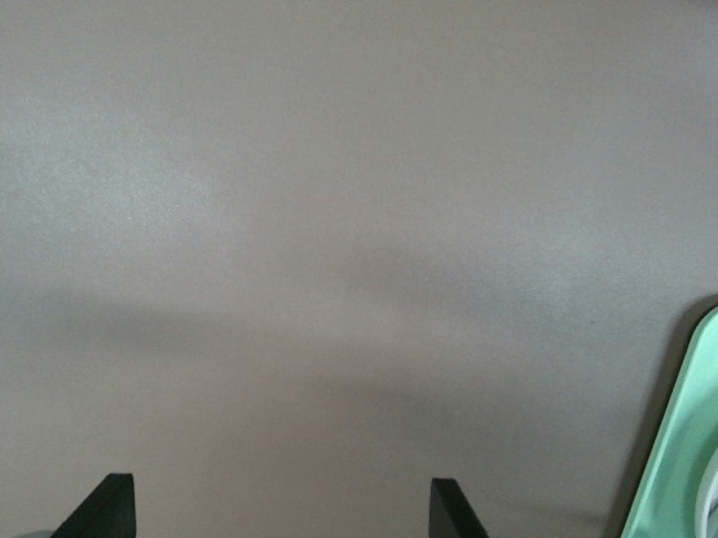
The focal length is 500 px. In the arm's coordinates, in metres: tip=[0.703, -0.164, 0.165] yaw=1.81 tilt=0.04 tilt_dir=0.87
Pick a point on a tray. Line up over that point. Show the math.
Tray: at (679, 519)
Going straight down, the gripper lands at: (293, 380)
Offset right in the picture ≈ 0.268 m
Offset up in the picture ≈ -0.108 m
Picture right, in the arm's axes = (cos(yaw), sin(yaw)) = (cos(1.81), sin(1.81)) = (-0.237, 0.972)
Picture up, in the arm's axes = (-sin(yaw), cos(yaw)) = (-0.972, -0.237)
Move = offset right · picture right + offset up · picture up = 0.268 · (-0.237, 0.972) + (-0.108) · (-0.972, -0.237) = (0.041, 0.286) m
Target = tip + move = (0.703, -0.164) + (0.041, 0.286) = (0.744, 0.122) m
Distance to move = √(0.041² + 0.286²) = 0.289 m
Lined up to begin with (within 0.02 m)? 0.289 ≥ 0.02, so no
